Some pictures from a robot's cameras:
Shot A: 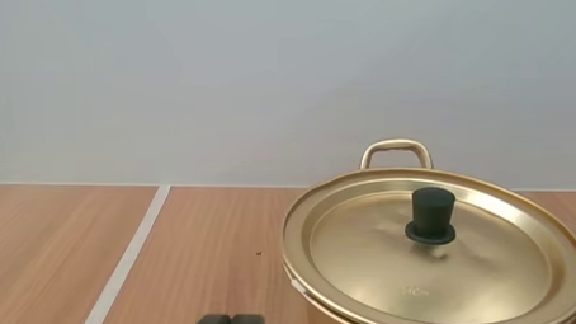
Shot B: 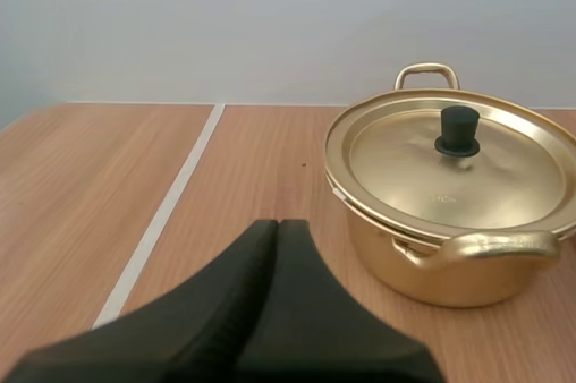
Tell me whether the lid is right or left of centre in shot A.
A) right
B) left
A
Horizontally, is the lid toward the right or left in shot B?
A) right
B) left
A
